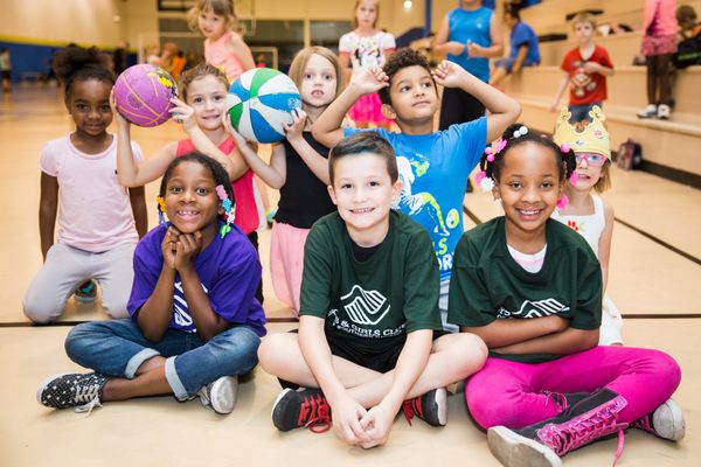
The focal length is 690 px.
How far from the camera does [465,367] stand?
6.19 feet

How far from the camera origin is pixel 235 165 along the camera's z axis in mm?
2646

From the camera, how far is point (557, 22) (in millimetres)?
11633

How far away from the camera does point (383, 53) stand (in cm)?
514

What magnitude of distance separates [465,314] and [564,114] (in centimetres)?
90

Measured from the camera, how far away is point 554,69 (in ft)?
31.8

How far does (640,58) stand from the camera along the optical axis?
23.8 ft

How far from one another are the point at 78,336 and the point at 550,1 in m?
11.6

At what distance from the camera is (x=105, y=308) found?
272cm

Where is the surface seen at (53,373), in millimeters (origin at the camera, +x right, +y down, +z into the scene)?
(-958, 450, 2209)

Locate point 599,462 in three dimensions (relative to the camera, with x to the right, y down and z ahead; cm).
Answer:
(62, 57, 170)

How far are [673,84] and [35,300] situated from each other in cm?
598

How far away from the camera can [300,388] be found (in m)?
1.95

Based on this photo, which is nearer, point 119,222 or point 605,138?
point 605,138

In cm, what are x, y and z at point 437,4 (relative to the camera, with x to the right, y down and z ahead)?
(301, -794, 2372)

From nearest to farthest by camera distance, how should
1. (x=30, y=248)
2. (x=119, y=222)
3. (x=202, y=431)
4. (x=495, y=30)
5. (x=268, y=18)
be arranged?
1. (x=202, y=431)
2. (x=119, y=222)
3. (x=30, y=248)
4. (x=495, y=30)
5. (x=268, y=18)

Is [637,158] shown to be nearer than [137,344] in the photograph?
No

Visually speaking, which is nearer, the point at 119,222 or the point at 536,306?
the point at 536,306

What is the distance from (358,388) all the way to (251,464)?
0.35 m

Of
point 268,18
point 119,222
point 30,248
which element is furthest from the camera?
point 268,18

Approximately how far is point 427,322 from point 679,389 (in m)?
0.85

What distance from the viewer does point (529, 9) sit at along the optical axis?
13156mm

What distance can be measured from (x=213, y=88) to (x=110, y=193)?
0.62 metres
